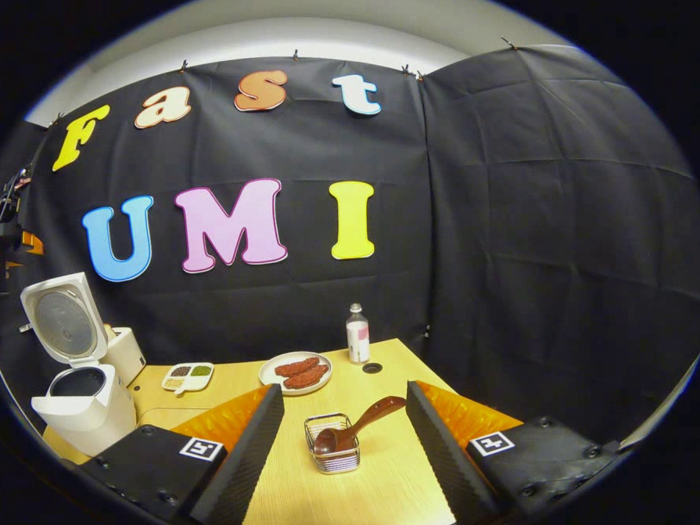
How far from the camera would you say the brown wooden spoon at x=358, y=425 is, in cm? Approximately 28.6 centimetres
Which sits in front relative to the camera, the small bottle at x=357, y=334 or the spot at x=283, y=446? The spot at x=283, y=446
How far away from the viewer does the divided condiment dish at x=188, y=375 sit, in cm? Approximately 56.4 centimetres
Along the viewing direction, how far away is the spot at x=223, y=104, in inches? Approximately 26.3 inches
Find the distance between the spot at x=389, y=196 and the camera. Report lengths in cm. Approximately 94.3 centimetres
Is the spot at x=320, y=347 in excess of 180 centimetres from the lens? No
